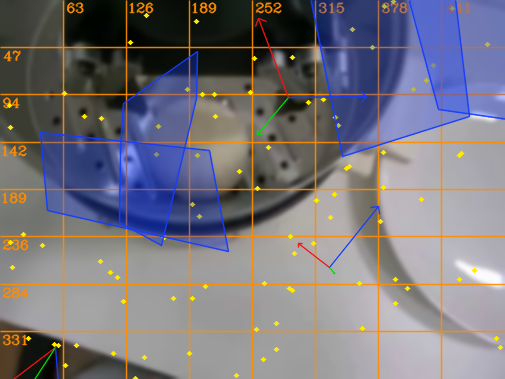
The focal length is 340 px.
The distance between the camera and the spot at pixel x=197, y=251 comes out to 39.0 centimeters.
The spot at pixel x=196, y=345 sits 36.3 centimeters from the camera.
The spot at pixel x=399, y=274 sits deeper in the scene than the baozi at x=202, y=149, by 18.3 centimeters.
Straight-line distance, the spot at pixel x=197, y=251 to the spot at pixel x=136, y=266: 7.3 centimeters.
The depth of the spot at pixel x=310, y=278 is 39.5 centimeters.
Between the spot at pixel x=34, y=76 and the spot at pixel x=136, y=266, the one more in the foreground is the spot at pixel x=34, y=76.
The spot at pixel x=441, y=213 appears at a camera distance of 42.8 centimeters.
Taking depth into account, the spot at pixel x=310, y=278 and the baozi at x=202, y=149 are 23.6 centimeters apart.
